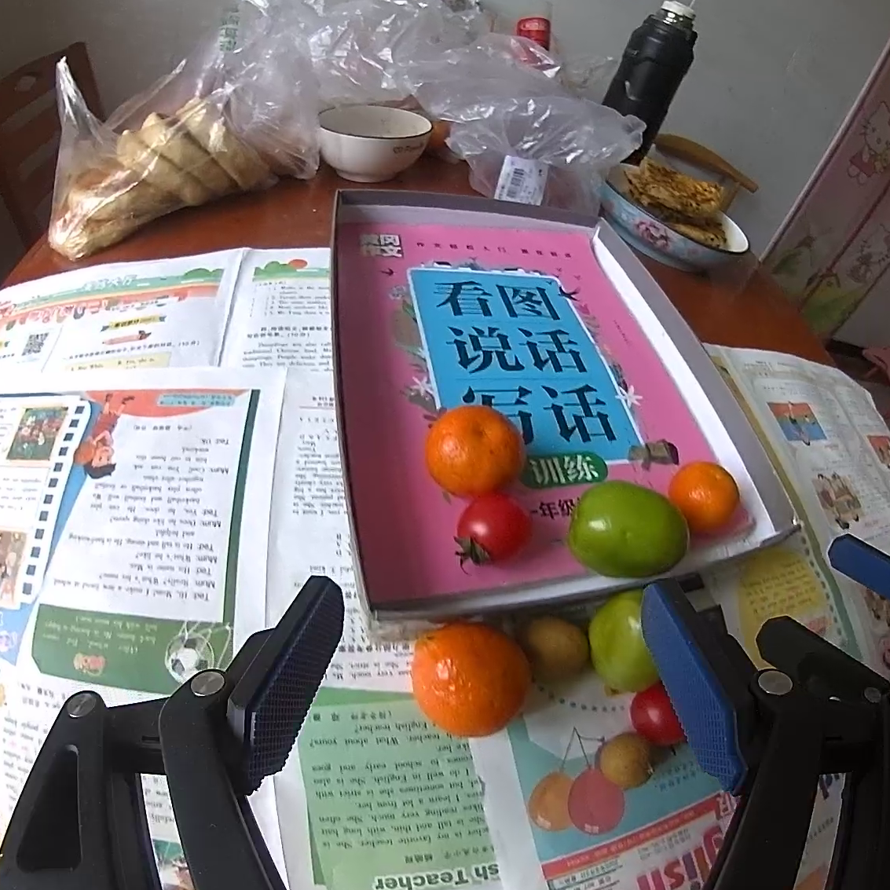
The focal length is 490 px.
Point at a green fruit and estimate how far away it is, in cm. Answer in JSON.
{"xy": [626, 529], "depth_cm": 18.5}
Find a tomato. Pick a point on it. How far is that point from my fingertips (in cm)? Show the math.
Where the fingertips would meet: pixel (495, 582), depth ≈ 13.1 cm
Tomato: pixel (496, 526), depth ≈ 18.6 cm
Forward = object depth - fingertip depth = 18.6 - 13.1 = 5.5 cm
Right of the fingertips ≈ 0.0 cm
Down from the fingertips ≈ -0.8 cm
Distance = sqrt(forward^2 + right^2 + down^2) = sqrt(5.5^2 + 0.0^2 + (-0.8)^2) = 5.6 cm
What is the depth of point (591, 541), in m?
0.189
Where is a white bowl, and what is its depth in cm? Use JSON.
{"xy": [364, 143], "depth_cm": 34.2}
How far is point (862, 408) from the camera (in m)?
0.421
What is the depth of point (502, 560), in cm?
18.9
